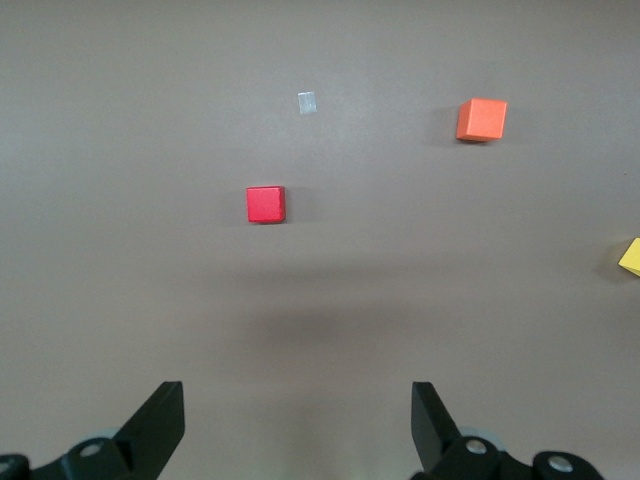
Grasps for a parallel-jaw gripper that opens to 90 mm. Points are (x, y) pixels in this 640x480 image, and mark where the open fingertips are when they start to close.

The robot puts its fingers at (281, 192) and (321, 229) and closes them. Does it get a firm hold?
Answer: No

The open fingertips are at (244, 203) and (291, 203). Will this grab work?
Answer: Yes

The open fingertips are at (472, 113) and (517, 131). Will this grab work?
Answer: No

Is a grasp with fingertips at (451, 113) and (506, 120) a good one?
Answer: Yes

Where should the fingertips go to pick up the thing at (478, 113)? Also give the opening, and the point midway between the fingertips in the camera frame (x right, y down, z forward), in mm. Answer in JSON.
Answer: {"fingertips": [[449, 119], [505, 128]], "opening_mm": 82, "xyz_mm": [221, -172, 551]}

